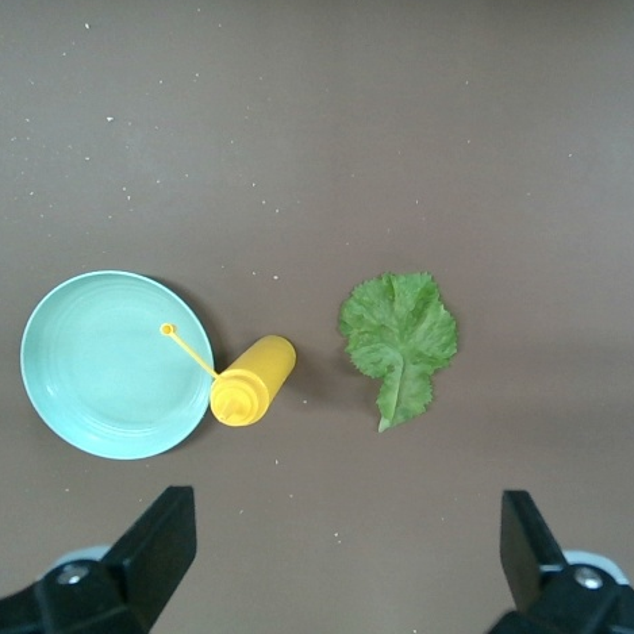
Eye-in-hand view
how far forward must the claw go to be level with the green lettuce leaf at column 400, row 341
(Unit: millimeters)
376 mm
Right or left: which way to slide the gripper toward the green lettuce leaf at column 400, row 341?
right
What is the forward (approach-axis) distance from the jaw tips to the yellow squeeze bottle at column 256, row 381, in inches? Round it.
10 in
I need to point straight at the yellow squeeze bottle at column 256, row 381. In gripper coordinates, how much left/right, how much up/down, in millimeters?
90 mm left; 24 mm down
